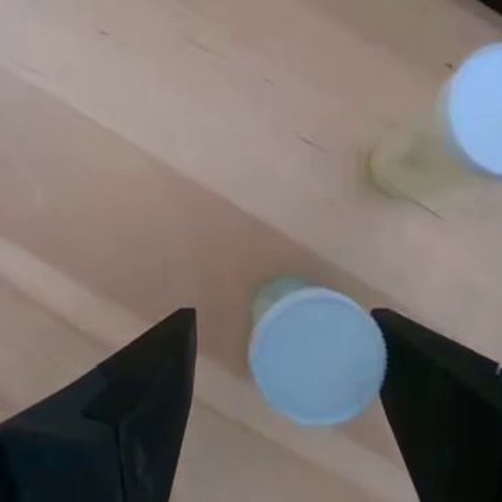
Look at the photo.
Input: How far must the fingertips go to be at the white-capped bottle @ (314, 354)? [m] Reply in plain English.
Output: The white-capped bottle @ (314, 354) is located 0.025 m from the end effector's fingertips.
